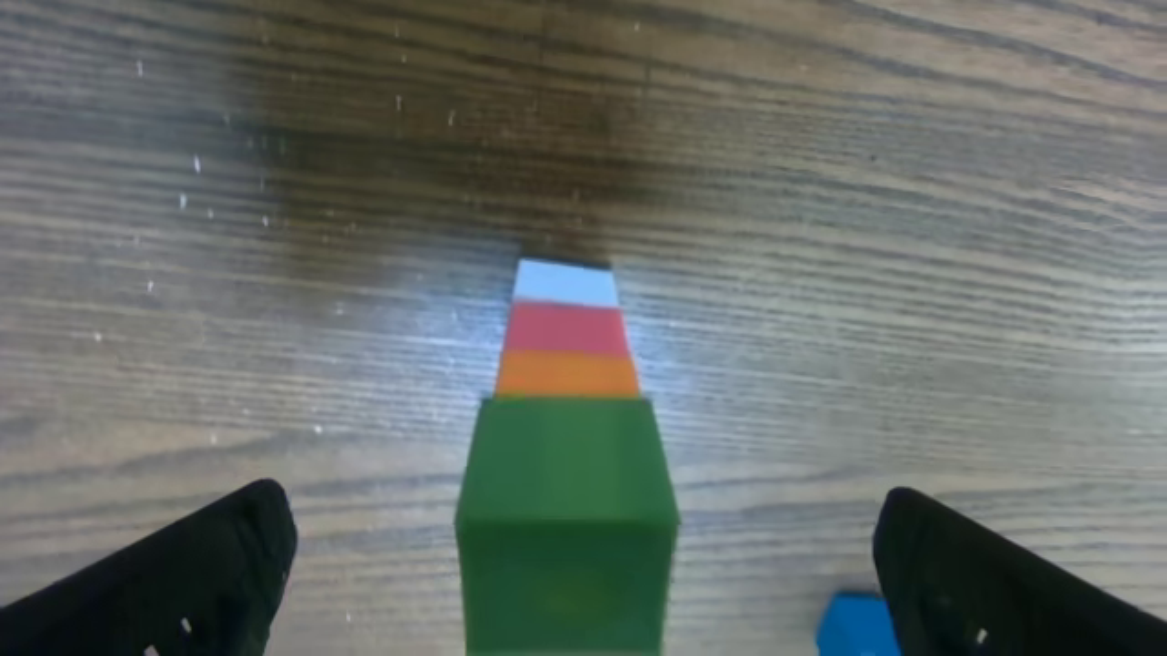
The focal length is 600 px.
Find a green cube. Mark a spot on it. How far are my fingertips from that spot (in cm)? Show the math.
Where the fingertips would meet: at (582, 518), depth ≈ 9.9 cm
Green cube: at (569, 518), depth ≈ 7.7 cm
Ahead = object depth - fingertip depth = 7.7 - 9.9 = -2.2 cm
Right of the fingertips ≈ -0.2 cm
Down from the fingertips ≈ -0.7 cm
Distance = sqrt(ahead^2 + right^2 + down^2) = sqrt((-2.2)^2 + (-0.2)^2 + (-0.7)^2) = 2.3 cm
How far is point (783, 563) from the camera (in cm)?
21.2
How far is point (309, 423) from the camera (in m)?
0.182
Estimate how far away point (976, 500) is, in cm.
20.2
